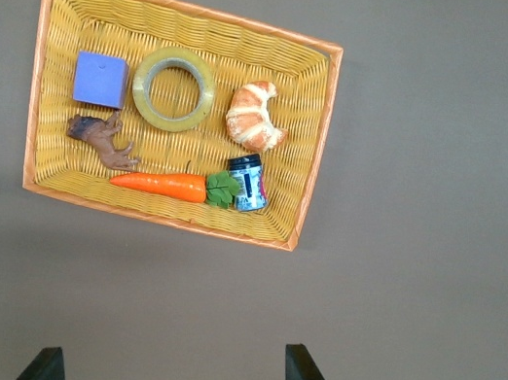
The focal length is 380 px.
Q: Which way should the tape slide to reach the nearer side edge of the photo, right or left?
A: left
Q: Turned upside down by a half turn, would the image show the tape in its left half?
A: no
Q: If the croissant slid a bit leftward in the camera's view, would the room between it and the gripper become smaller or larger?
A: smaller
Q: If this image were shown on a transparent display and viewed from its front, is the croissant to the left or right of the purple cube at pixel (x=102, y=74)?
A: right
